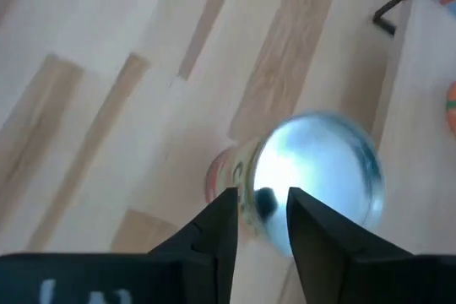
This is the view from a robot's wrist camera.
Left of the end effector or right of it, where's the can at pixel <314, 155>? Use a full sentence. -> With respect to the fingers, the can at pixel <314, 155> is located on the right.
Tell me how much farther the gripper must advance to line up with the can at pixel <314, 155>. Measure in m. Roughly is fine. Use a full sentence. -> The approach depth from the fingertips to the can at pixel <314, 155> is about 0.02 meters.
